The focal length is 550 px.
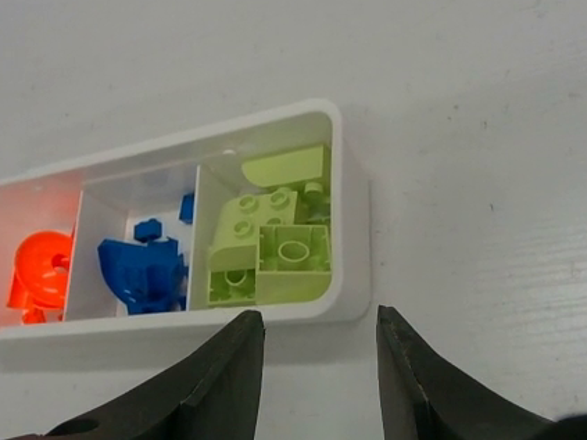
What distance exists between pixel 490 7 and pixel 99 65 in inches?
11.52

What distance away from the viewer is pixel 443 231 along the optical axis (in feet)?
0.867

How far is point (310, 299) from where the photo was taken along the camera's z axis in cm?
22.6

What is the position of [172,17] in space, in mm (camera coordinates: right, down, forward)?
(-87, -146, 413)

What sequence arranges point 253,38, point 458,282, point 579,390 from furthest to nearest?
1. point 253,38
2. point 458,282
3. point 579,390

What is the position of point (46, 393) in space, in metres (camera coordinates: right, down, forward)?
(-0.159, 0.112, 0.359)

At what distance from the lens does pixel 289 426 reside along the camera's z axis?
0.272 m

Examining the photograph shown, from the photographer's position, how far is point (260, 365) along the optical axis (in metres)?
0.138

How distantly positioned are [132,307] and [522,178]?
226 millimetres

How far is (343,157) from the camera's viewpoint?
0.233m

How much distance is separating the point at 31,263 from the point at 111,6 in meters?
0.222

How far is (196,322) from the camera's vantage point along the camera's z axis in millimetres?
241

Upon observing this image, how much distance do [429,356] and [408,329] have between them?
19 millimetres

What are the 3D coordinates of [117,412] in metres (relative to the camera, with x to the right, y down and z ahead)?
(-0.026, 0.028, 0.081)

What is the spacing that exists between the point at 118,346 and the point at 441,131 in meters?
0.229

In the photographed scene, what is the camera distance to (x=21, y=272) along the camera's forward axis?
34.9cm

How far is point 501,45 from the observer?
0.919 feet

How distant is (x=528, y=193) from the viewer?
25.0 cm

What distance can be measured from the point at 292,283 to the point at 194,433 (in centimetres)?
14.5

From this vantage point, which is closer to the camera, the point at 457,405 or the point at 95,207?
the point at 457,405

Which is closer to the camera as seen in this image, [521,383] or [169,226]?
[521,383]

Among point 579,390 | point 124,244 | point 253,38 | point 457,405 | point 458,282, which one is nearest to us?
point 457,405
